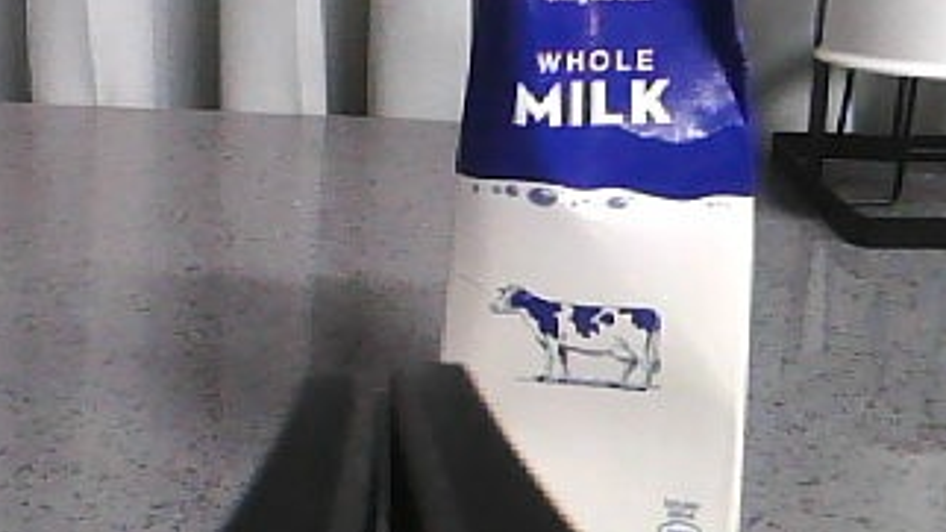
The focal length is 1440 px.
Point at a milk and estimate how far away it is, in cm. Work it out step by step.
Position in the image: (618, 151)
Endpoints: (459, 176), (752, 191)
Apparent size = √((752 - 459)² + (191 - 176)²) = 293 px
Physical size ≈ 6.6 cm
Distance from the camera = focal length × physical size / apparent size = 1440 × 6.6 / 293 = 32.4 cm
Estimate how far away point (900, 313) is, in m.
0.543
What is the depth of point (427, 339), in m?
0.506
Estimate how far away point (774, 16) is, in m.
0.781
